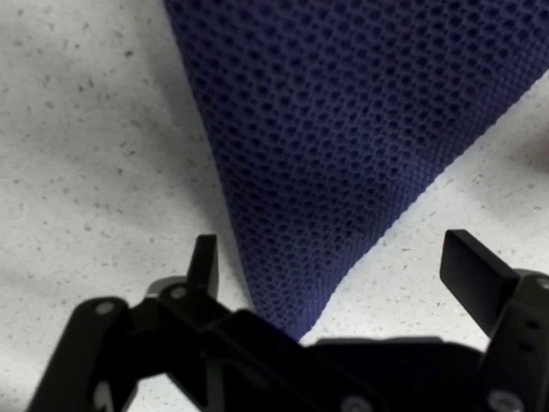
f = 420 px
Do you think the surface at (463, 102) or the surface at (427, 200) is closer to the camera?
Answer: the surface at (463, 102)
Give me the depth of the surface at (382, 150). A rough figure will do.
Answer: 165 mm
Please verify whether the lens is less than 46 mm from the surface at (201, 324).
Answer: no
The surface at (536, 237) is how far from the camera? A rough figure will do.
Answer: 207 mm
